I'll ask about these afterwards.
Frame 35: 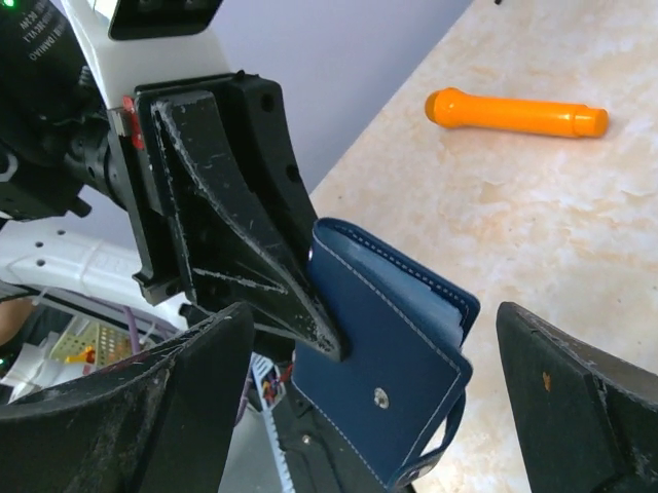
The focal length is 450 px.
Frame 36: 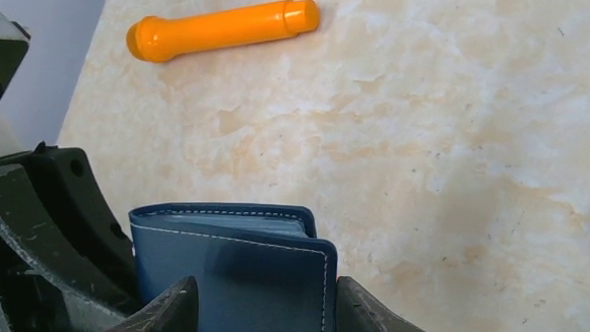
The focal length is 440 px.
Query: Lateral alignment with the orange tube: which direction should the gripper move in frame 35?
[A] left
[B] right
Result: [B] right
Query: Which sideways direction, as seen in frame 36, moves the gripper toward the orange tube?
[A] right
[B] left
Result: [B] left
